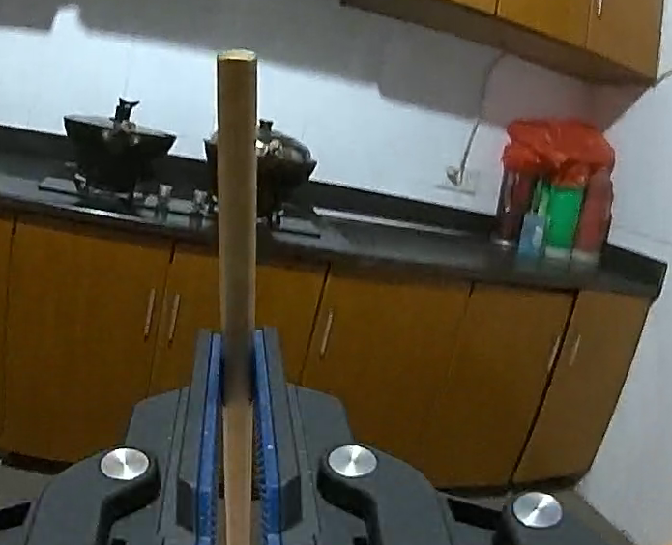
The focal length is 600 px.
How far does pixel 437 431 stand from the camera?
1.725 m

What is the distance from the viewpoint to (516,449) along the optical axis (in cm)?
185.0

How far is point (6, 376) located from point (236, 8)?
133.2 centimetres

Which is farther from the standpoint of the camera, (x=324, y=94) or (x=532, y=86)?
(x=532, y=86)

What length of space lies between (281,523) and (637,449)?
2.129 meters

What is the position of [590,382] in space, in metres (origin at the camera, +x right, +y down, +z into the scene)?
(0.861, 0.383, 1.864)

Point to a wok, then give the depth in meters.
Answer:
[119,146], 1.423 meters

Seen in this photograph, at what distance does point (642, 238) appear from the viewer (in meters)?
1.960

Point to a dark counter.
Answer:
[8, 165]

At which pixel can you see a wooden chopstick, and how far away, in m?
[239,227], 0.099 m

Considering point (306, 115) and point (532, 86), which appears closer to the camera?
point (306, 115)

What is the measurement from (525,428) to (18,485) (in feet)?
4.957

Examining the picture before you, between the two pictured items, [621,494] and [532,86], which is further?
[532,86]

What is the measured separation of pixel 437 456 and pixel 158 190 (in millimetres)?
1134

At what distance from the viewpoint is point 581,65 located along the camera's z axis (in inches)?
78.41

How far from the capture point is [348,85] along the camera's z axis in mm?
1960

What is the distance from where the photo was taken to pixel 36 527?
0.203 feet

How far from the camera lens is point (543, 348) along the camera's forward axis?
1758 mm

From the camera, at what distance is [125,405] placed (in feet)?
4.701

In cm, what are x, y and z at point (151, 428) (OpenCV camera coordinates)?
(-2.8, 2.5, 8.9)
